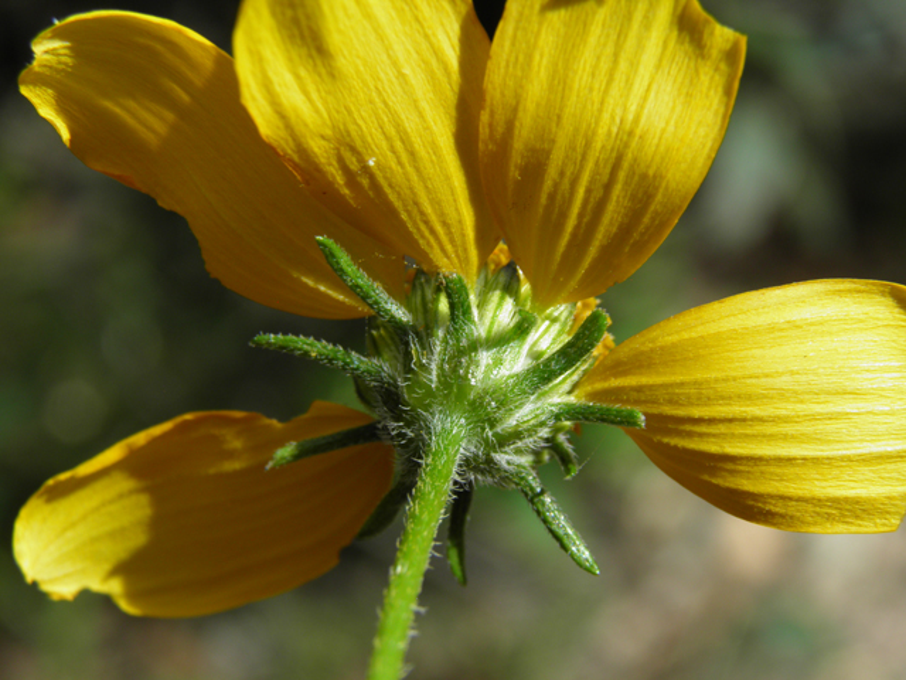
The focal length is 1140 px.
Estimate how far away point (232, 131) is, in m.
0.041
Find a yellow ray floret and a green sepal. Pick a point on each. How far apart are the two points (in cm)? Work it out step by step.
Yellow ray floret: at (196, 156), depth ≈ 4.2 cm
Green sepal: at (323, 354), depth ≈ 4.3 cm
Difference in the image plane ≈ 0.9 cm
Depth difference = 4.3 − 4.2 = 0.1 cm
Straight-line distance = √(difference in the image plane² + depth difference²) = √(0.9² + 0.1²) = 0.9 cm
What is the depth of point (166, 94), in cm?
4.1
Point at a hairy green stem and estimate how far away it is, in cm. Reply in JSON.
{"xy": [414, 554], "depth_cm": 3.8}
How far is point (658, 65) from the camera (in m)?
0.038
